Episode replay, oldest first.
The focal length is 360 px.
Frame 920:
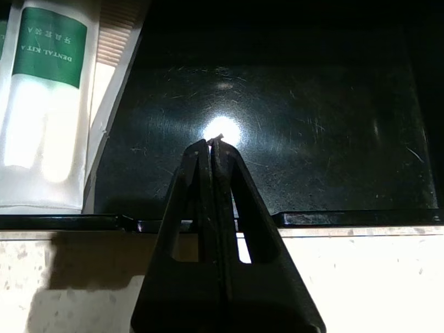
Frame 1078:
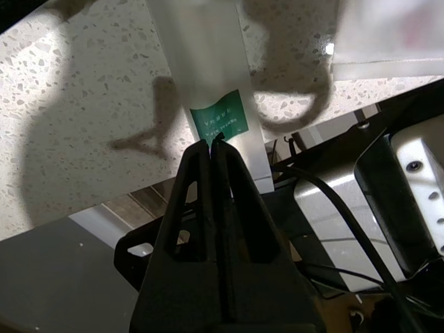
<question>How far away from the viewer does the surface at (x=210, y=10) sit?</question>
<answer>0.147m</answer>
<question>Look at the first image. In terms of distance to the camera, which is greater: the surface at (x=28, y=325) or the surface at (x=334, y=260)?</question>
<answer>the surface at (x=334, y=260)</answer>
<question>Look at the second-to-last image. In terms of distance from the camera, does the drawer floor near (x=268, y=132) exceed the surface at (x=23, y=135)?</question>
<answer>yep</answer>
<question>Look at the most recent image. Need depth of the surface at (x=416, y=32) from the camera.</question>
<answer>0.156m</answer>
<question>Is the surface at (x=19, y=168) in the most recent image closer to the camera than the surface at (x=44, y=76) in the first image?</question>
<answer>nope</answer>
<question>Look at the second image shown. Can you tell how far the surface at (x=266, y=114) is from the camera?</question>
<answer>0.201m</answer>
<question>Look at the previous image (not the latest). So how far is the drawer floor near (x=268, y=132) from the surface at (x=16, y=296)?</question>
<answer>0.126m</answer>
